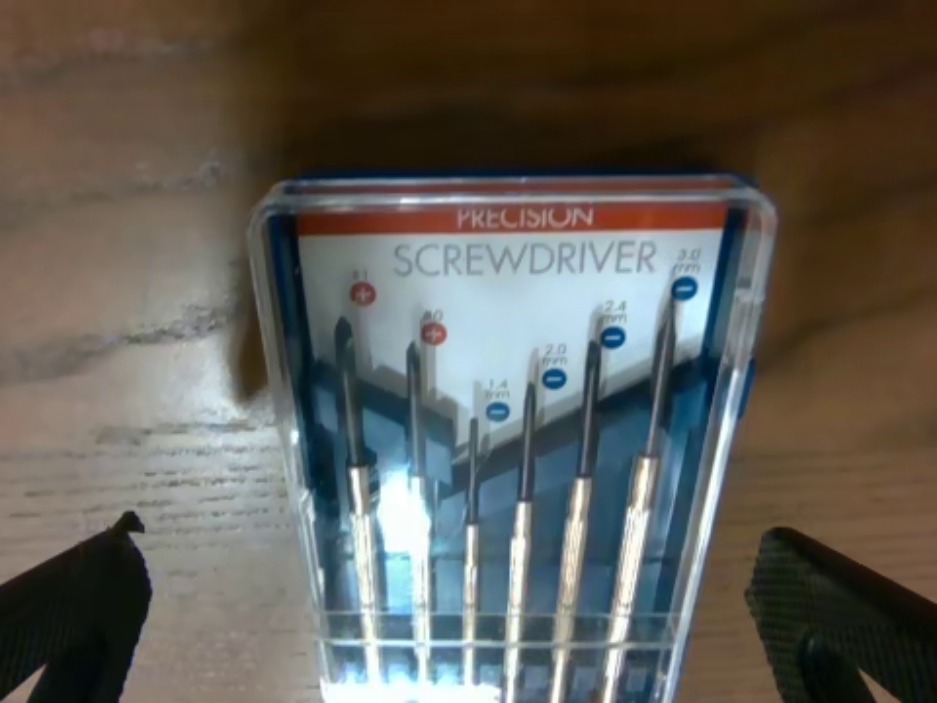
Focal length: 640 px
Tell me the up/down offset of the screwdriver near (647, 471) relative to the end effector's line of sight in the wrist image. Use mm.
up 5 millimetres
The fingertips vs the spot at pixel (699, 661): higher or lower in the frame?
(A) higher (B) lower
A
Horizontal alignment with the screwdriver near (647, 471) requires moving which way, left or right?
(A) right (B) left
A
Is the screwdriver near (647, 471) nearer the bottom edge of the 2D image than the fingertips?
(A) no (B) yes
A
